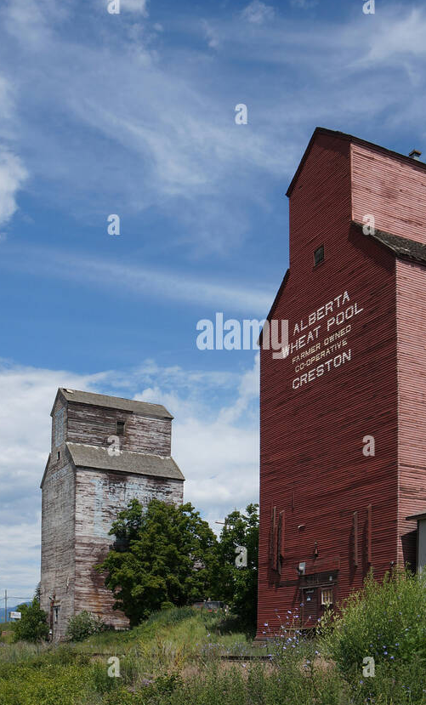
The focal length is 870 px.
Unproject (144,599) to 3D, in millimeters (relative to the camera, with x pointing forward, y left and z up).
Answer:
(44943, 3563, -12818)

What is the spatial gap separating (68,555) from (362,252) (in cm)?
2864

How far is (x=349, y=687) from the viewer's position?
10861mm

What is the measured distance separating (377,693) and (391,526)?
1326cm

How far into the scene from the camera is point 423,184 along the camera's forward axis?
3017 cm

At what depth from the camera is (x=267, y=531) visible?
30295 millimetres

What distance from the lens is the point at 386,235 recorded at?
2766 cm

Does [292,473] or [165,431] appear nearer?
[292,473]

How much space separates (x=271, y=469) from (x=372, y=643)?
18.3m

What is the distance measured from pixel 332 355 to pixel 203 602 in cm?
2260

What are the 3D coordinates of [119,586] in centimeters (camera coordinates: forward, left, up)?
(4759, 512, -1281)

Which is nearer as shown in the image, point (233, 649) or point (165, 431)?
point (233, 649)

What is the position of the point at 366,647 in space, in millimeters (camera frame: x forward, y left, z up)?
(12231, -2191, -4201)

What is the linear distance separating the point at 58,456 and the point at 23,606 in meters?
8.94

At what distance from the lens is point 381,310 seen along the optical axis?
25608 millimetres

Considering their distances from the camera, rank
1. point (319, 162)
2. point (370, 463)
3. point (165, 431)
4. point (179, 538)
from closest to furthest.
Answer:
point (370, 463) < point (319, 162) < point (179, 538) < point (165, 431)

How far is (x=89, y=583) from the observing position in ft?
156

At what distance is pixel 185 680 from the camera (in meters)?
12.7

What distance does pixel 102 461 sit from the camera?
168 feet

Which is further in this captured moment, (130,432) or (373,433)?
(130,432)

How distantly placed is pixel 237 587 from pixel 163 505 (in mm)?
13233

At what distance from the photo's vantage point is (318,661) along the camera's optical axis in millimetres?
12850

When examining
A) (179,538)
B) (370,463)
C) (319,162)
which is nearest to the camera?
(370,463)
